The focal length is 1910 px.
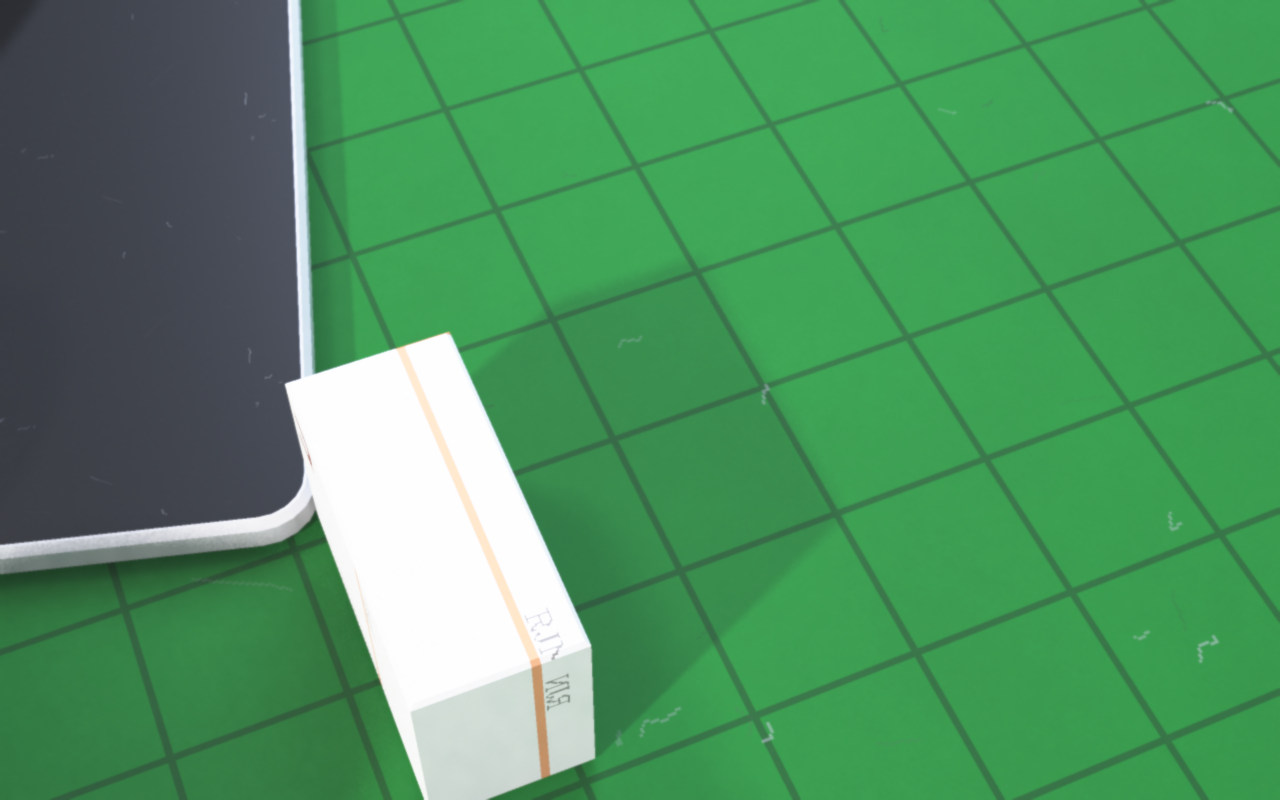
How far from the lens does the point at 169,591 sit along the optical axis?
13.72 inches

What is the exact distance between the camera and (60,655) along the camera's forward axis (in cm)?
34.1

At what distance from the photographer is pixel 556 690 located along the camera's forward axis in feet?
0.994

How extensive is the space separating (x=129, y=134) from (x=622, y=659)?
16.0 centimetres

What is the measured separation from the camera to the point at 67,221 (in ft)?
1.279

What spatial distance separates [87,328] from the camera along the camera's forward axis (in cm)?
37.4

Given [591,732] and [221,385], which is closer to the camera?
[591,732]

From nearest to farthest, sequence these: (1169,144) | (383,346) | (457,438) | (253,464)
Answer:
(457,438), (253,464), (383,346), (1169,144)

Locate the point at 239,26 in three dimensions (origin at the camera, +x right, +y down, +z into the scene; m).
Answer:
(-0.089, -0.083, 0.424)

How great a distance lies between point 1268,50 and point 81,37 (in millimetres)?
266

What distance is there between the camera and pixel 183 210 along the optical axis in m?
0.392

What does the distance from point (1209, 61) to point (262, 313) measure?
0.714ft

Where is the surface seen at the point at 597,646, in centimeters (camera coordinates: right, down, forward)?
(-0.8, 4.4, 34.2)

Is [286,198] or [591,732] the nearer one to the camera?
[591,732]

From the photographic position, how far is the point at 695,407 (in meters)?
0.373

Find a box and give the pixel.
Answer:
[446, 572]

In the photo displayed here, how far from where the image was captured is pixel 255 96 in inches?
16.18

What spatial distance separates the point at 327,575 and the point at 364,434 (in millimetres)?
43
